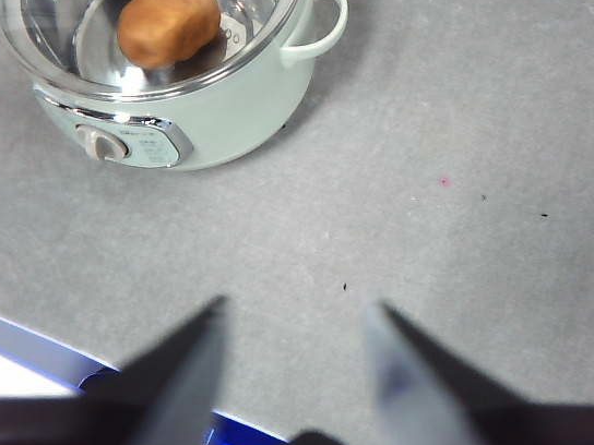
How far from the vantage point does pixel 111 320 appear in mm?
430

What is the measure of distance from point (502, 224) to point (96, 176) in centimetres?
37.8

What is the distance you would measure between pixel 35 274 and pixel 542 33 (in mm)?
538

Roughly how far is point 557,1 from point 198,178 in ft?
1.346

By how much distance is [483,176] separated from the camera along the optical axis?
451mm

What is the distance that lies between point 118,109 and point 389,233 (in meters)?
0.245

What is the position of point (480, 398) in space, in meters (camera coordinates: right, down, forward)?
(0.031, 0.029, 0.082)

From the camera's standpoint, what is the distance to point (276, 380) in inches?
16.06

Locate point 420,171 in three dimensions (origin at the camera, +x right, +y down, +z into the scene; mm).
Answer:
(116, -47, 456)

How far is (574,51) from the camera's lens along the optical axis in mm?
483

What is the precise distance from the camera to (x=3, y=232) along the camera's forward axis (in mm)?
459

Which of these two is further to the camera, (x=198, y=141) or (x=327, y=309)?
(x=327, y=309)

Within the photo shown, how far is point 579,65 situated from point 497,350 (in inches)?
11.53

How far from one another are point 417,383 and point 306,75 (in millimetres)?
372

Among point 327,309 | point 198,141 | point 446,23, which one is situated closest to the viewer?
point 198,141

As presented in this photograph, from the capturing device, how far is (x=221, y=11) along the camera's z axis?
464mm

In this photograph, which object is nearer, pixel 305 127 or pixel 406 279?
pixel 406 279

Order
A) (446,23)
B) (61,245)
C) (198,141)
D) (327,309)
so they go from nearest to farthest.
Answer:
(198,141) < (327,309) < (61,245) < (446,23)

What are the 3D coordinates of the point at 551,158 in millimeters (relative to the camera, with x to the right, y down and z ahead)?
(236, -59, 452)

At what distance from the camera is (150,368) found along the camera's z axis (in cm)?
8.9

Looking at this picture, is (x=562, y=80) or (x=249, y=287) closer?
(x=249, y=287)

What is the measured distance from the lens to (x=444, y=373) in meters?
0.091

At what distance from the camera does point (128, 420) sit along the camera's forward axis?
0.227 ft
